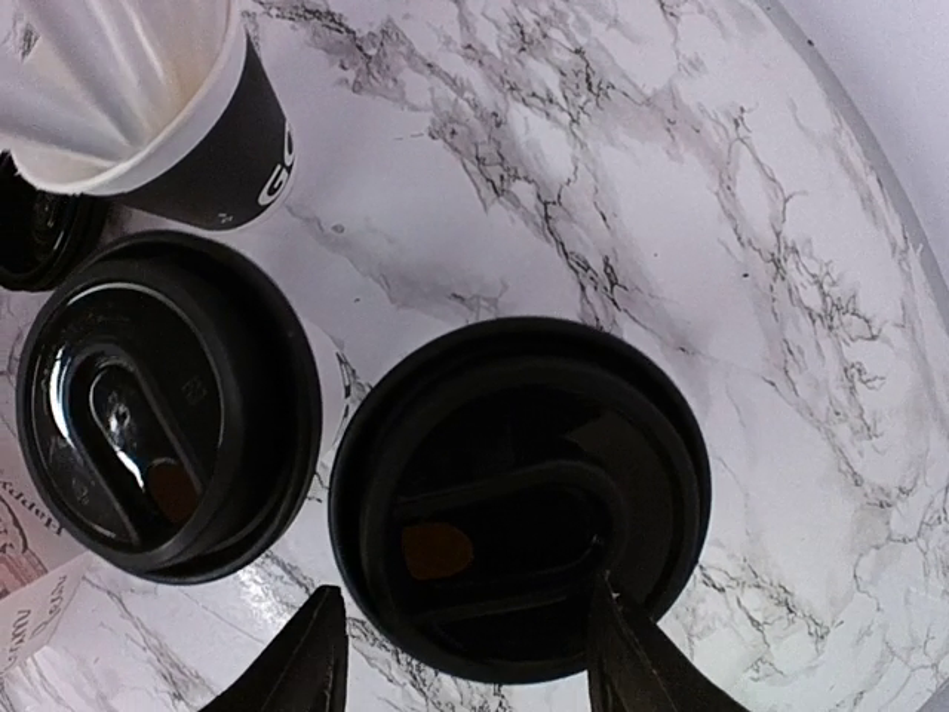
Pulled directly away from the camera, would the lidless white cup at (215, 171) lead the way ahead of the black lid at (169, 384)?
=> Yes.
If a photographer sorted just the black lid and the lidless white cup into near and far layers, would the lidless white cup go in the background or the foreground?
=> The background.
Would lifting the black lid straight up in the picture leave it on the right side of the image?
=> No.
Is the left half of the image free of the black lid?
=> No.
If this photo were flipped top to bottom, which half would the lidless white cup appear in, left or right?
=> Left.
